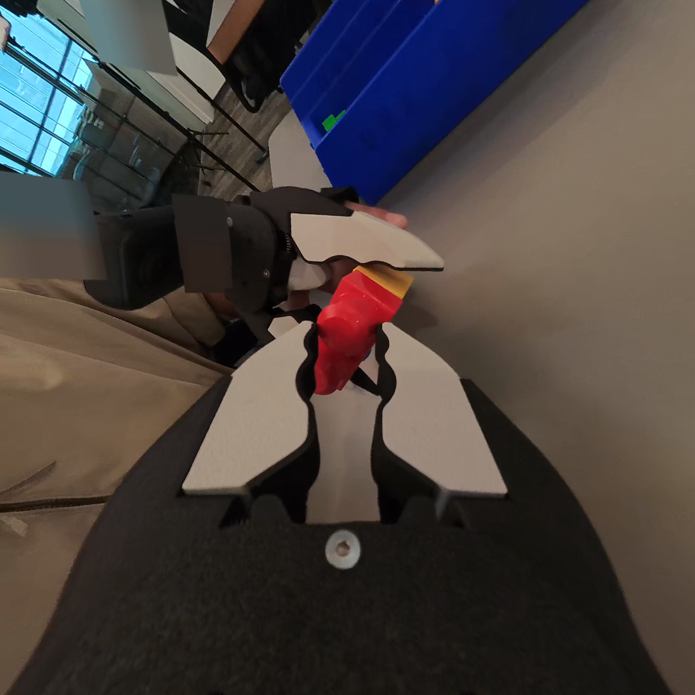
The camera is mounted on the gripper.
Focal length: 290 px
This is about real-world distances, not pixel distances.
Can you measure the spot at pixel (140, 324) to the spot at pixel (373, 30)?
About 0.497 metres
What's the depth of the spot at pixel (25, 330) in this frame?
About 0.299 metres
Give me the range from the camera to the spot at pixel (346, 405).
About 0.298 metres
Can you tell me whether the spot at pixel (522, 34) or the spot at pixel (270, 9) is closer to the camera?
The spot at pixel (522, 34)
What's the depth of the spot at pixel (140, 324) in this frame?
About 0.413 metres
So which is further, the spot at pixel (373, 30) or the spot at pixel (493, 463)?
The spot at pixel (373, 30)
